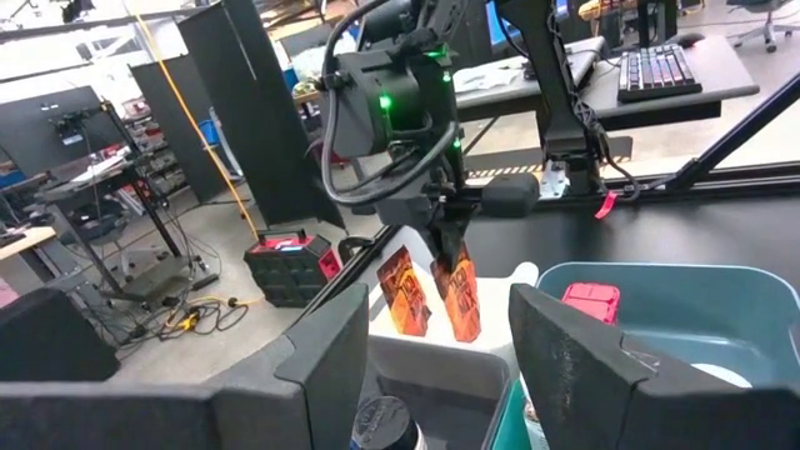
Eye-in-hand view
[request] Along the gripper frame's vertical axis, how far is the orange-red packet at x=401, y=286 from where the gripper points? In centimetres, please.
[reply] down: 17.7
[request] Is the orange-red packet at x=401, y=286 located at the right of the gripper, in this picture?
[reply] no
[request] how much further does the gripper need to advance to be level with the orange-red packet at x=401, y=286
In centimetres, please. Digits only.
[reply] 33.7
